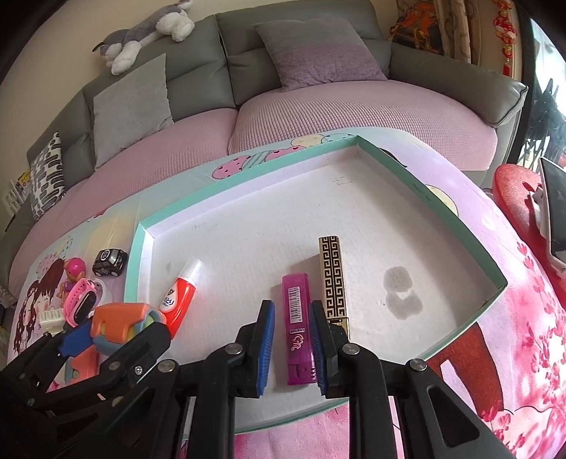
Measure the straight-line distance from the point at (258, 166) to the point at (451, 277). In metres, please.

0.217

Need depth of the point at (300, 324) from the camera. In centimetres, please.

13.4

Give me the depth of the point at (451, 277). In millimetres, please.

136

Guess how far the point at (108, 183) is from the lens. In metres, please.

0.482

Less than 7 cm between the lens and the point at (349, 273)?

no

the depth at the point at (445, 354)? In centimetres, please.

10.3

